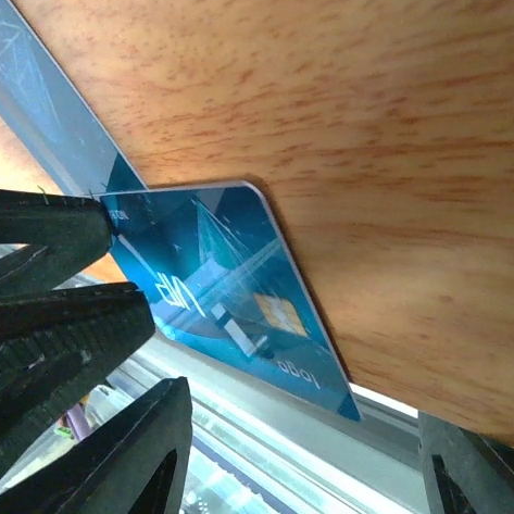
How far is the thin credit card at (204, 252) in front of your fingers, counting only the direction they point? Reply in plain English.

Along where the gripper points, the separation between its tips and the thin credit card at (204, 252) is 0.7 cm.

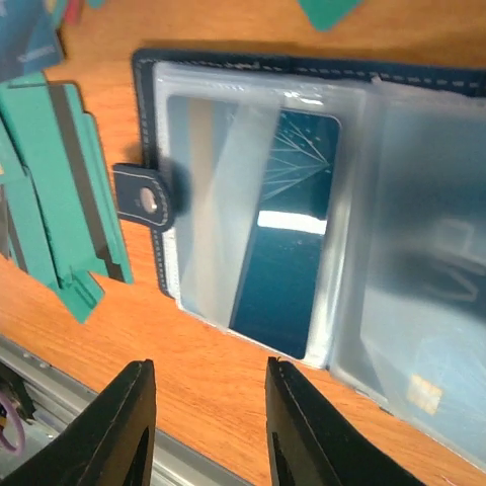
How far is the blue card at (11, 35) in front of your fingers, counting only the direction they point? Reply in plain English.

Along where the gripper points, the separation between its tips and the blue card at (11, 35) is 11.7 cm.

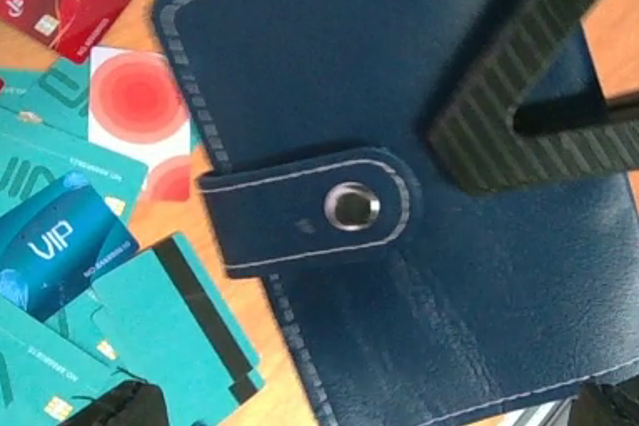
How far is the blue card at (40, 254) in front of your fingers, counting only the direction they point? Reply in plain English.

Along where the gripper points, the separation between its tips and the blue card at (40, 254) is 20.5 cm.

